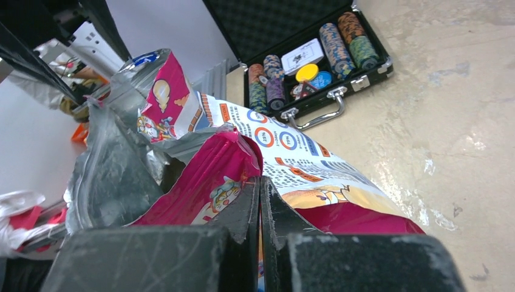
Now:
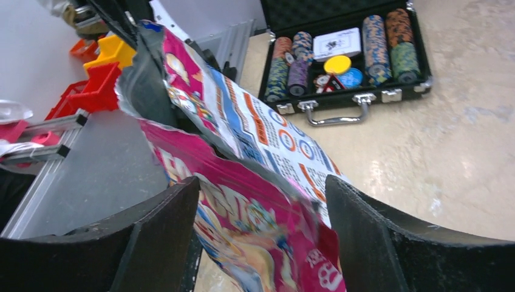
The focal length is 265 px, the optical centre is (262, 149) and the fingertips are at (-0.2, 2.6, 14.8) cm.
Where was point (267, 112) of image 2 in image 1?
[245, 114]
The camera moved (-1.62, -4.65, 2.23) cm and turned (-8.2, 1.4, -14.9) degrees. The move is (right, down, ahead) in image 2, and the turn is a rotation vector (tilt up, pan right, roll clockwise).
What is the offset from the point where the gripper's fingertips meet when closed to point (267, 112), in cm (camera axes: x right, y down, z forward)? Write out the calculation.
Same point in image 1: (245, 114)
Lens distortion: small
Without the rotation = (245, 114) rotated by (8.2, -1.4, 14.9) degrees = (253, 71)
Shift in y = 71 - 112 = -41 px
Pixels from centre = 71 - 149 = -78 px
Depth = (focal length * move down - pixels from centre * move ahead) / shift = (265 * (-4.65) - (-78) * 2.23) / (-41) = (-1232.25 - (-173.94)) / (-41) = -1058.31 / (-41) = 25.8 cm
Right of the camera = (x - centre x) * depth / focal length = (267 - 262) * 25.8 / 265 = 0.5 cm
Down from the camera = (y - centre y) * depth / focal length = (112 - 149) * 25.8 / 265 = -3.6 cm
Offset = (right, down, depth) - fingertips = (0.5, -3.6, 25.8) - (-0.2, 2.6, 14.8) = (0.7, -6.2, 11.0) cm
Between the fingers? no
